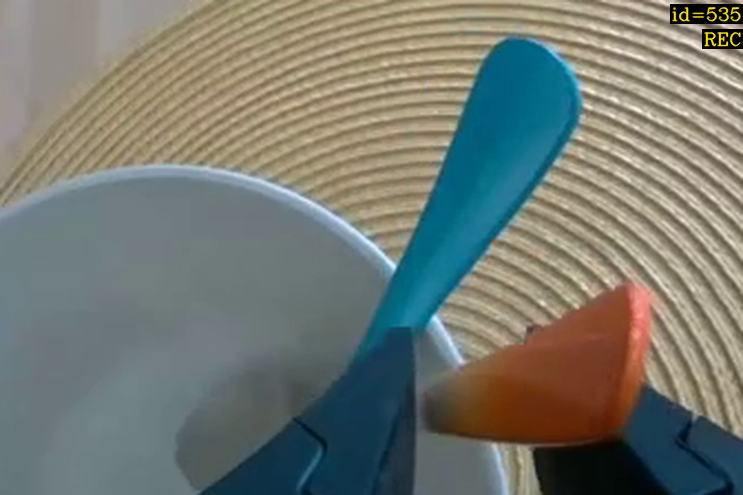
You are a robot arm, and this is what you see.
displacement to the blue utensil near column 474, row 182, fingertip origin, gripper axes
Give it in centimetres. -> 0.1 centimetres left / 2.4 centimetres up / 1.7 centimetres forward.
